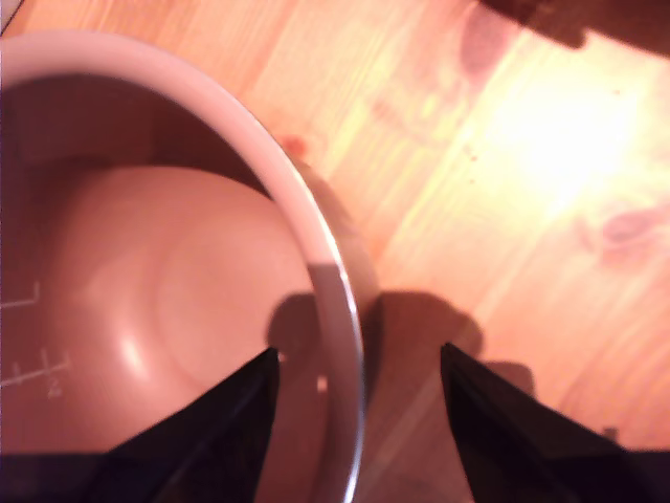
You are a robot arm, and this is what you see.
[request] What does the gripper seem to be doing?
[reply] It seems to be lining up to grasp the container by its rim, or has just let go of it.
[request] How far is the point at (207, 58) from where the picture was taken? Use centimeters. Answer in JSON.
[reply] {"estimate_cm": 20.8}
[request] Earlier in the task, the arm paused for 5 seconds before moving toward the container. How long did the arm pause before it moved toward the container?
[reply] 5 seconds
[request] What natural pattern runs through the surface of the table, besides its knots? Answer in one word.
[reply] Grain
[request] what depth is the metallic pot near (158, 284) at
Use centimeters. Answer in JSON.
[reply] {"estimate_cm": 21.7}
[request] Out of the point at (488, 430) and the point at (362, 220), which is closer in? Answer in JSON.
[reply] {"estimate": "point at (488, 430)"}
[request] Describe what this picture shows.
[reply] A round, open container with measuring marks inside sits on a knotty wooden surface, with two dark gripper fingers reaching in on either side of its rim.
